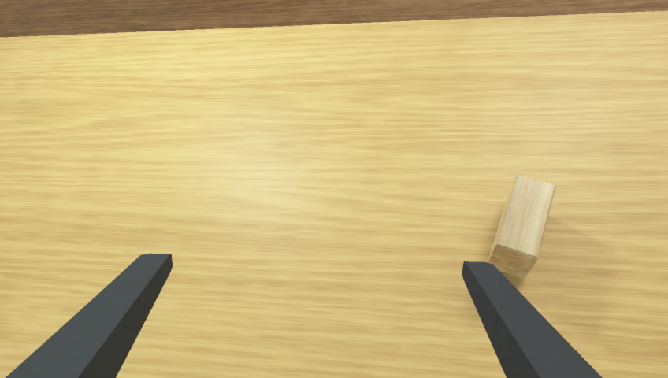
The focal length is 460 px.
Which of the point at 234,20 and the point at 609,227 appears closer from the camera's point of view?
the point at 609,227

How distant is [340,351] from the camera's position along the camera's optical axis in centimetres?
37.9

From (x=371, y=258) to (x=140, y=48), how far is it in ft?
1.42

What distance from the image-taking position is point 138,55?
0.60m

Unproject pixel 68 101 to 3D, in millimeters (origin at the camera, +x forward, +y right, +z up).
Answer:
(578, -336, 111)

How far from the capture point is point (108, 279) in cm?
44.2

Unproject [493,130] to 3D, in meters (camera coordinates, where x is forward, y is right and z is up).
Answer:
(0.470, 0.164, 0.060)

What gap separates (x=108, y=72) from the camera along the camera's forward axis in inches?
23.43

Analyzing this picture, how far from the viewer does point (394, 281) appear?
40.3 centimetres

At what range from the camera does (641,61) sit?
0.49 m

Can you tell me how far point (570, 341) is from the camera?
0.36m

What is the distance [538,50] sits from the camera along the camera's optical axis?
1.694 feet

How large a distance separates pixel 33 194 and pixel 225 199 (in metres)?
0.23

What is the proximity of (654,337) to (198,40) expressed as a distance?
1.919ft

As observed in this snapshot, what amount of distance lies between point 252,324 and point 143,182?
20.9 centimetres

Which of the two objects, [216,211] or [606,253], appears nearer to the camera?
[606,253]

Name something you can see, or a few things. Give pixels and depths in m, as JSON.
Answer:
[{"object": "block", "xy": [522, 226], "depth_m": 0.362}]

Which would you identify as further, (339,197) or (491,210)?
(339,197)
